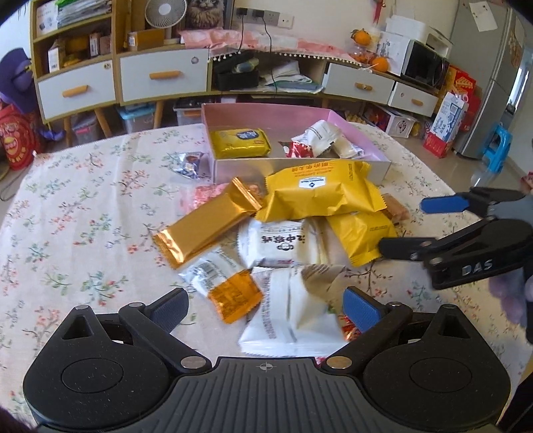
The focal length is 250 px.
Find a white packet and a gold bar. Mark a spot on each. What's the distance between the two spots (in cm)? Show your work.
White packet: pixel (280, 243), depth: about 22.7 cm
Gold bar: pixel (207, 222), depth: about 22.8 cm
Difference across the image: about 7.1 cm
Depth difference = 22.8 - 22.7 = 0.1 cm
Distance = sqrt(difference across the image^2 + depth difference^2) = sqrt(7.1^2 + 0.1^2) = 7.1 cm
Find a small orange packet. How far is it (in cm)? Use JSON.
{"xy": [235, 298], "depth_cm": 19.0}
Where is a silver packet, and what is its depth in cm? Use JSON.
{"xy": [188, 164], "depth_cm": 29.5}
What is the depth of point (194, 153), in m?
0.31
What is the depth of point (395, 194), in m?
0.34
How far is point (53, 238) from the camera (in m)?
0.21
